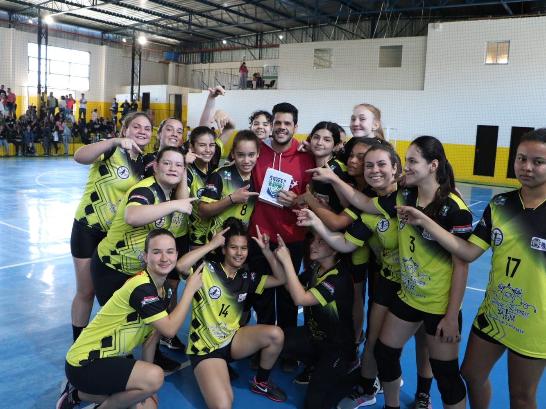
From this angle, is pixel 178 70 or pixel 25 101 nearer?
pixel 25 101

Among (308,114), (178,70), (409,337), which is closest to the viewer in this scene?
(409,337)

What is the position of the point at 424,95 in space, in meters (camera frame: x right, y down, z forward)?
(7.19, -5.21, 20.71)

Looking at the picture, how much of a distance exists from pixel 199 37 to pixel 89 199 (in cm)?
3216

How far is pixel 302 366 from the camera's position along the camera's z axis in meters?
4.36

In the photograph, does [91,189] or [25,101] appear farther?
[25,101]

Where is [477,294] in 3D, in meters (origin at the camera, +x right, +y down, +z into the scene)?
(2.93, 1.29, 6.23)

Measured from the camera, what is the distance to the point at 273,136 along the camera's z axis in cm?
413

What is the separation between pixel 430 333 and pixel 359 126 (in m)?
1.92

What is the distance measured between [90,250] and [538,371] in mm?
3598

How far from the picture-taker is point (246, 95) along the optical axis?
26216 millimetres

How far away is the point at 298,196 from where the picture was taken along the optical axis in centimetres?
382

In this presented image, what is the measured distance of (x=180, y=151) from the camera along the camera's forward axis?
3.64 metres

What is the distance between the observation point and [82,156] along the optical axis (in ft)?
12.4

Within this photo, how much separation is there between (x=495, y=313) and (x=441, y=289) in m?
0.37

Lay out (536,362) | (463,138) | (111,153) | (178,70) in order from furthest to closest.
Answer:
(178,70) > (463,138) > (111,153) > (536,362)

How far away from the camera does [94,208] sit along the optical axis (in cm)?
393

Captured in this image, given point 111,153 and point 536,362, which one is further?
point 111,153

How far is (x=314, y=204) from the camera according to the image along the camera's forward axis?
12.1 feet

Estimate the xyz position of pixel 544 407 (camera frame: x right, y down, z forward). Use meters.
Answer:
(2.27, 1.70, 3.63)

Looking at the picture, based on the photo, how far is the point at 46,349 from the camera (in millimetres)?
4290

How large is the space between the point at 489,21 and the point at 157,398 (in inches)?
811

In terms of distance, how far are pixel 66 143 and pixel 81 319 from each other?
74.4 ft
